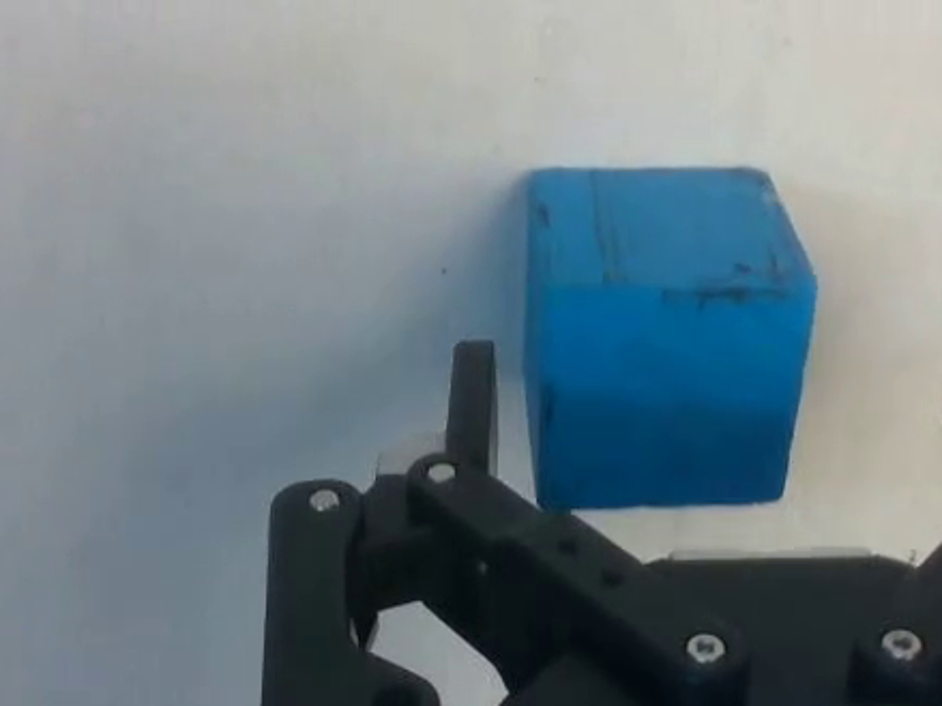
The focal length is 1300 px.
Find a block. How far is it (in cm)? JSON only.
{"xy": [666, 333], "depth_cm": 23.6}
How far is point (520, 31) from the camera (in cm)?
25.8
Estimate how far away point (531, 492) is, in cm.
32.1
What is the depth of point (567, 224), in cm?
25.1
